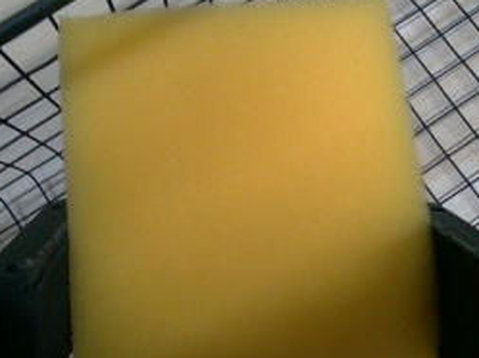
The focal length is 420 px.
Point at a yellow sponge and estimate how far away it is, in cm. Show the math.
Location: (239, 222)
Edges: (69, 227), (425, 209)
Apparent size = √((425 - 69)² + (227 - 209)²) = 356 px
True size ≈ 6.8 cm
Distance from the camera = focal length · true size / apparent size = 420 · 6.8 / 356 = 8.0 cm
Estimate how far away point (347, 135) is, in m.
0.080
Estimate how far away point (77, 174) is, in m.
0.078
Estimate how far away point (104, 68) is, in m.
0.080
